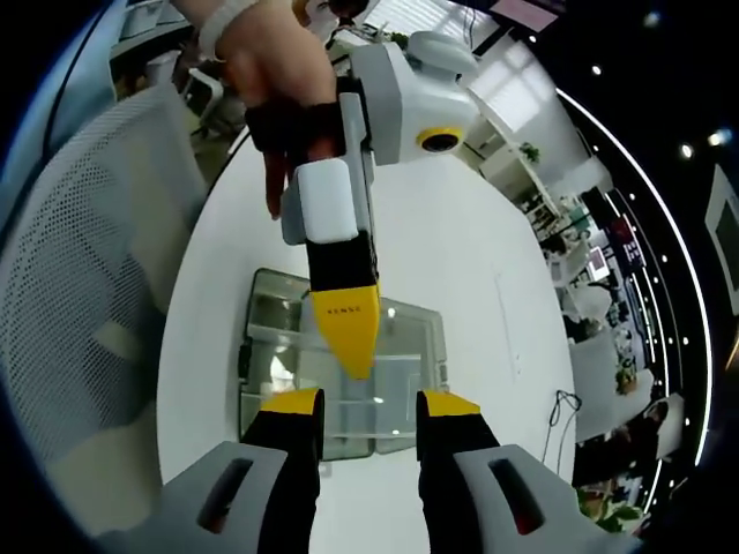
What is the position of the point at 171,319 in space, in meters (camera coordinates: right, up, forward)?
(-0.185, -0.034, 0.170)

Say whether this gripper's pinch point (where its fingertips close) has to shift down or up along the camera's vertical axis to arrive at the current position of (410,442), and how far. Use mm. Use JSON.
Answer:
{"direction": "down", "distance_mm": 106}

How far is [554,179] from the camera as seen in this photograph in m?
4.06

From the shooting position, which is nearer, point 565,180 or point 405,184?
point 405,184

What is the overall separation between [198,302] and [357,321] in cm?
17.8

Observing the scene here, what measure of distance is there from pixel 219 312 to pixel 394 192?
1.171 ft

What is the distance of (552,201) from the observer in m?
3.00

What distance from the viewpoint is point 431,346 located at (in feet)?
0.95

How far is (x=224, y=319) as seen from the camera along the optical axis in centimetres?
20.2

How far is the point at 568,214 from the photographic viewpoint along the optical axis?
2.67 m

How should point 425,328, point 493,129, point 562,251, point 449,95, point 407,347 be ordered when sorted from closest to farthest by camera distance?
point 449,95, point 407,347, point 425,328, point 562,251, point 493,129

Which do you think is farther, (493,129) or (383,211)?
(493,129)

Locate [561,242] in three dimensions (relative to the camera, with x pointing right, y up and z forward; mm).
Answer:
(2937, 605, 2887)

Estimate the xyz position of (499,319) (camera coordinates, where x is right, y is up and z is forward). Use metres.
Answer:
(0.271, -0.078, 0.462)

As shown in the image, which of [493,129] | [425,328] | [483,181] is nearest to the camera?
[425,328]

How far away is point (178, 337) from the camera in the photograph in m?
0.17

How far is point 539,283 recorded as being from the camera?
73.0 centimetres

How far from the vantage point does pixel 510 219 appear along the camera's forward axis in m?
0.81

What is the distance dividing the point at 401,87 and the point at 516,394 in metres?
0.54

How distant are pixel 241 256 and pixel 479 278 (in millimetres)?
437

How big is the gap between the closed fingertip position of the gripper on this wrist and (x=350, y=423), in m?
0.12

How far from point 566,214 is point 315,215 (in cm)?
413.5

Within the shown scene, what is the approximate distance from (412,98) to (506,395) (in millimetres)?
485

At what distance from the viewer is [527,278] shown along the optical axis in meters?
0.66

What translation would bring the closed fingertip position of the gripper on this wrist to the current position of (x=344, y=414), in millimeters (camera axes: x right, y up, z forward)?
(-30, -71, 94)

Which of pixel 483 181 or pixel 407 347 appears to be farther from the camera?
pixel 483 181

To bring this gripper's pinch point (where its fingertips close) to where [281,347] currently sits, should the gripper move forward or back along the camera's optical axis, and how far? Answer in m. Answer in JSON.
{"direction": "forward", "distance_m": 0.095}
